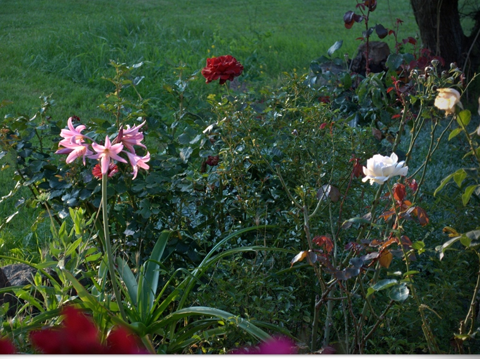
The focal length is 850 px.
Q: Range to the flower stem located at 108,246?
A: approx. 2.6 m
